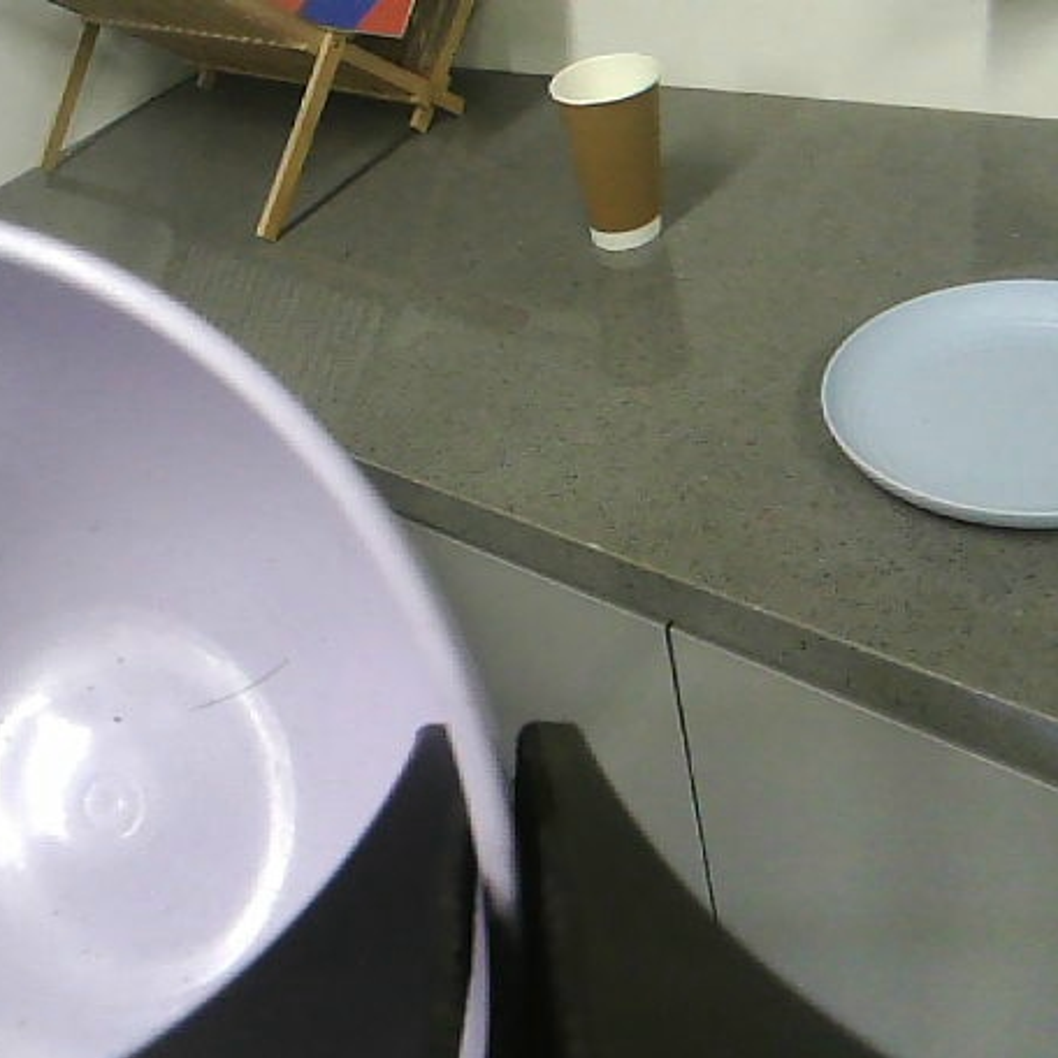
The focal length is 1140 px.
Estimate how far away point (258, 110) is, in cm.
138.1
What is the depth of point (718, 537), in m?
0.681
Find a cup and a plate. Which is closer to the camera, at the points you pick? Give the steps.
Cup: pixel (604, 93), depth ≈ 93.4 cm
Plate: pixel (1038, 404), depth ≈ 69.7 cm
Compare the depths: 69.7 < 93.4
Closer to the camera: plate
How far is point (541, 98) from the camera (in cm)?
122.6
